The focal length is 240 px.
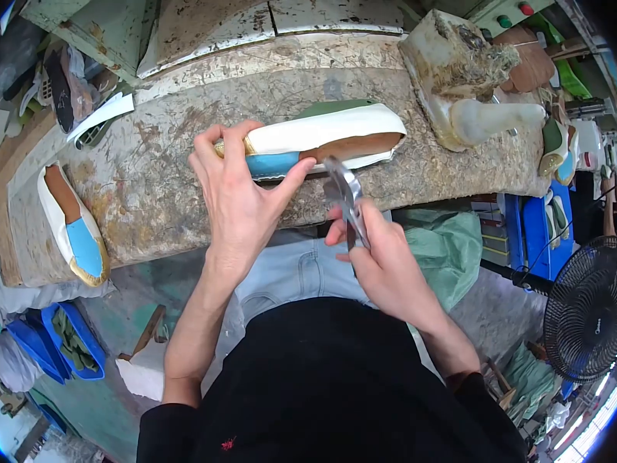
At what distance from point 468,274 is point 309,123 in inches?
36.26

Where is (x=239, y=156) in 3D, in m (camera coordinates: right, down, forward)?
(-0.066, -0.073, 0.215)

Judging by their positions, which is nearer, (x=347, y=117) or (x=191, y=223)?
(x=347, y=117)

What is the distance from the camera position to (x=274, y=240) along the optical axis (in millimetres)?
512

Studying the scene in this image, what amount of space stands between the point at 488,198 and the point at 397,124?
42.51 inches

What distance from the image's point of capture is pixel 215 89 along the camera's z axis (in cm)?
27.6

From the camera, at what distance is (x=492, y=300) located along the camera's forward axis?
1.274 meters

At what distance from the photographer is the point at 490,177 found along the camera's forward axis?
34.3 cm

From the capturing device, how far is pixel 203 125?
0.930 ft

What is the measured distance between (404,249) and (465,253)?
28.06 inches

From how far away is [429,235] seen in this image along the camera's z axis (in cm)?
79.3

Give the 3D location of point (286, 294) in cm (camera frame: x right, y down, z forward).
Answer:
(-4.3, 12.5, 46.5)

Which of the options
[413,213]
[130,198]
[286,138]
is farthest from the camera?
[413,213]

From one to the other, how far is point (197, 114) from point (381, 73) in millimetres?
283

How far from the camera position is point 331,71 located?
0.290 metres

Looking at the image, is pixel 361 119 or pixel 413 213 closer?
pixel 361 119

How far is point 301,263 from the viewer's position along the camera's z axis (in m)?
0.498

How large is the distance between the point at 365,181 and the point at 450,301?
2.167 feet

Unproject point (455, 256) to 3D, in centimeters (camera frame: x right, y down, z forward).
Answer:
(56.1, 9.4, 77.8)

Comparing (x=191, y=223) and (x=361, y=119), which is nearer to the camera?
(x=361, y=119)

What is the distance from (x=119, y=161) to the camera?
0.270m

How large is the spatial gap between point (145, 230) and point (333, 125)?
29.8 centimetres

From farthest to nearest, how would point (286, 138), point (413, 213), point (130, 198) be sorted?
point (413, 213) > point (130, 198) > point (286, 138)
